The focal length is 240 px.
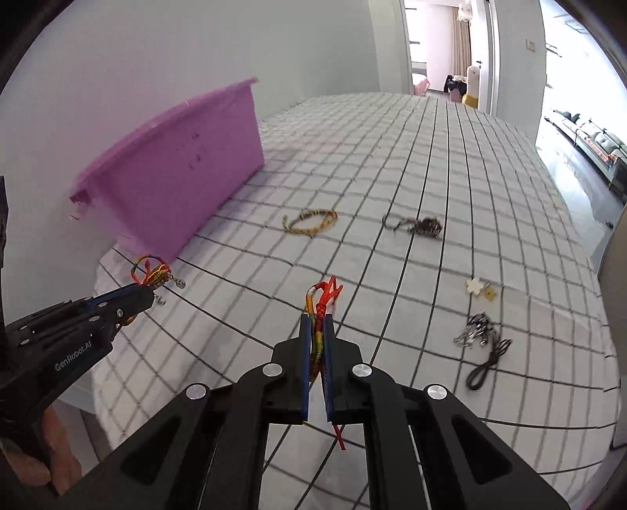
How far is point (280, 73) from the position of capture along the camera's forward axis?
675 millimetres

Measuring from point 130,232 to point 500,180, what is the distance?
1.947ft

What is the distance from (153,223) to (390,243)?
0.979ft

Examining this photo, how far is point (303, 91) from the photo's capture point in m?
0.827

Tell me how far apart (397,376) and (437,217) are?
212 mm

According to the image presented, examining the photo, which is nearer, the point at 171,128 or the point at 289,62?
the point at 171,128

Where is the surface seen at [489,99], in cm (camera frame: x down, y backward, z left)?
(-153.8, -134.3, -159.9)

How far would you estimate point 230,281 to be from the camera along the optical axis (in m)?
0.271

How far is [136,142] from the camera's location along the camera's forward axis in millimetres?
184

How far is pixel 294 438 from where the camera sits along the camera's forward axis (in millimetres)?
156

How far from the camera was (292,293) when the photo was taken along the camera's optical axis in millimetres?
245

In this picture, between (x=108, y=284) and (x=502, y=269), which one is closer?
(x=502, y=269)

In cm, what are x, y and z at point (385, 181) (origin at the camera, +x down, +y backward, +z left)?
(-13.3, -34.7, -11.1)

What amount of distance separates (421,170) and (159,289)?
45.1cm

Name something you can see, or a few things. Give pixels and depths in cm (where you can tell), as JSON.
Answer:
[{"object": "white flower charm", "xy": [480, 288], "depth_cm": 20.4}, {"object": "yellow-green braided bracelet", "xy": [312, 222]}, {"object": "red knotted cord", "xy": [322, 302]}]

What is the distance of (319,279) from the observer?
9.87 inches

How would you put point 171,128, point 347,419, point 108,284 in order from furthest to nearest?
point 108,284
point 171,128
point 347,419

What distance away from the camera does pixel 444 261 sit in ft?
0.781
